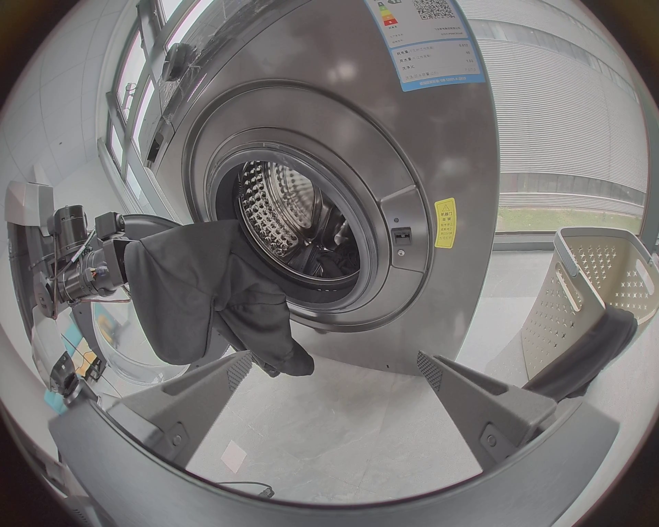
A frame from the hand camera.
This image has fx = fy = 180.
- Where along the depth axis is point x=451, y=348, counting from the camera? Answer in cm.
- 28.0 cm
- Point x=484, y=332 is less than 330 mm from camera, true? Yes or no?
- no
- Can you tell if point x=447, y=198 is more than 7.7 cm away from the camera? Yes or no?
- yes
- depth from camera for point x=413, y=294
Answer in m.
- 0.234 m
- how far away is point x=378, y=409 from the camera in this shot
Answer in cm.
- 40.0 cm
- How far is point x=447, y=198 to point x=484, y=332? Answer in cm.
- 56.7 cm
